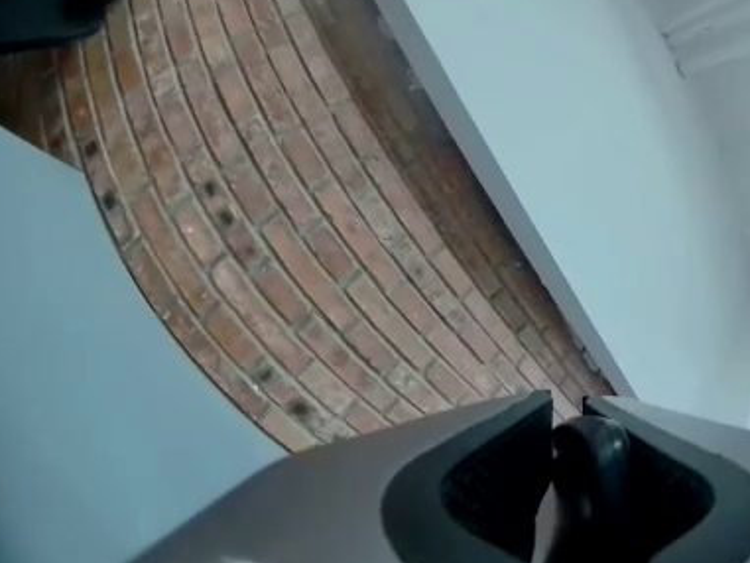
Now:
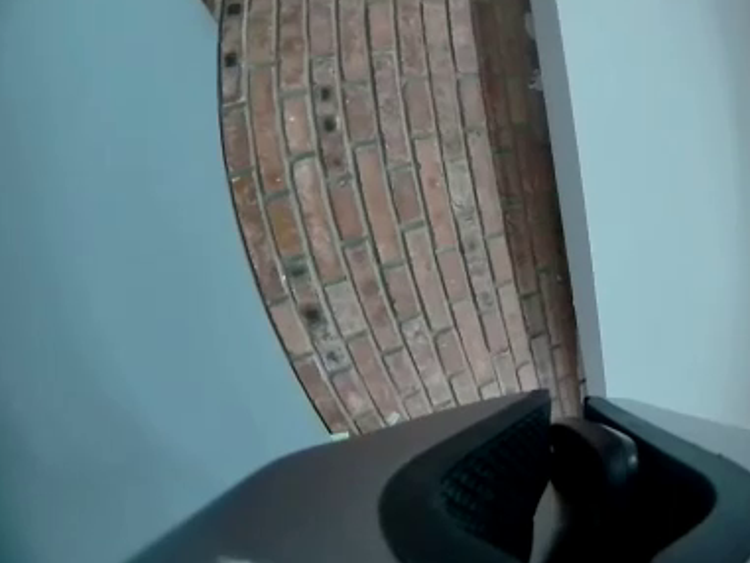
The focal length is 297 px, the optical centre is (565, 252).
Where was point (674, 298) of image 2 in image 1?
[635, 236]
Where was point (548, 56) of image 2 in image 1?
[414, 51]
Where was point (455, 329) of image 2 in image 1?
[440, 358]
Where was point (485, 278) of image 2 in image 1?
[446, 297]
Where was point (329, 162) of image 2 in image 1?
[243, 255]
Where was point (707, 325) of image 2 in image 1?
[677, 248]
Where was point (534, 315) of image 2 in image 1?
[510, 310]
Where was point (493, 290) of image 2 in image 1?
[458, 304]
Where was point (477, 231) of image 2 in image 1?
[417, 254]
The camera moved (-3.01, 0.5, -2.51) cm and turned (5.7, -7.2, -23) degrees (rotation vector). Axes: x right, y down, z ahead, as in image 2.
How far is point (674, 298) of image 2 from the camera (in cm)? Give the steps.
In image 1: (635, 236)
Lens distortion: small
Corrected for the turn = (635, 236) rotated by (-5.7, 7.2, 23) degrees = (670, 302)
Shift in x = 670 − 674 = -4 px, too small to triangulate
Depth ≈ 95.4 cm
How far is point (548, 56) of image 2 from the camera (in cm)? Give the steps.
In image 1: (414, 51)
Lens distortion: too large to triangulate
Depth ≈ 61.9 cm
